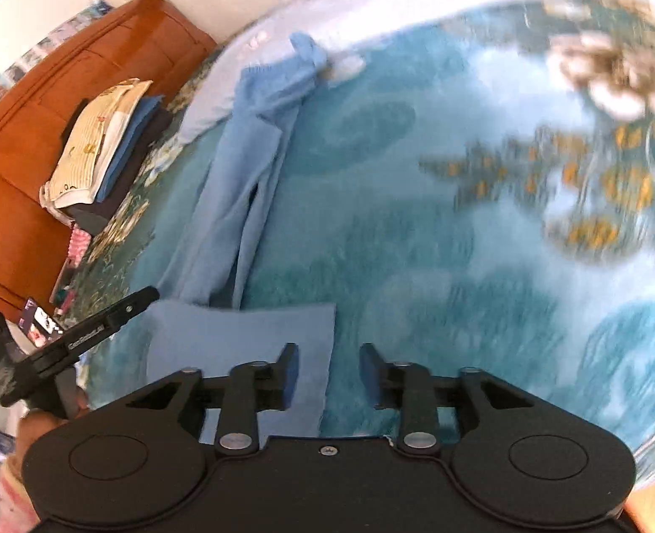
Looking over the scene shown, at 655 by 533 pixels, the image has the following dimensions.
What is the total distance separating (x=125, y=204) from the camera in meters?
0.667

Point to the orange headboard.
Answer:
[52,96]

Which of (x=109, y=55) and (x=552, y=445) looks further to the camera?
(x=109, y=55)

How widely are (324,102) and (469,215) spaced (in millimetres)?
272

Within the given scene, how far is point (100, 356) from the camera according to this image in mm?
359

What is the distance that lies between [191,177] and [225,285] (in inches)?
11.74

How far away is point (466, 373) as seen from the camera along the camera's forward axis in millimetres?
83

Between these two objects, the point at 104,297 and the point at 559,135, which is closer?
the point at 559,135

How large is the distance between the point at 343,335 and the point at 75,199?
0.799m

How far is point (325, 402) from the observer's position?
167 mm

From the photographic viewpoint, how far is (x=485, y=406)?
0.063 m

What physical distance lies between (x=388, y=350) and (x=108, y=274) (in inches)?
22.26

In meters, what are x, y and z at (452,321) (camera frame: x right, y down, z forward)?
(0.065, 0.028, 0.151)

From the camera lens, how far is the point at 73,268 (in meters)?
0.693

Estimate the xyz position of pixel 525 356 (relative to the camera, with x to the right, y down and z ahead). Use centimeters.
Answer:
(9.4, 4.2, 12.3)

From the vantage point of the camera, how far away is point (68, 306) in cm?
57.0

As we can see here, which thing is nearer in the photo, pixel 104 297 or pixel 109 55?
pixel 104 297

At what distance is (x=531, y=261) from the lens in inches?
5.53
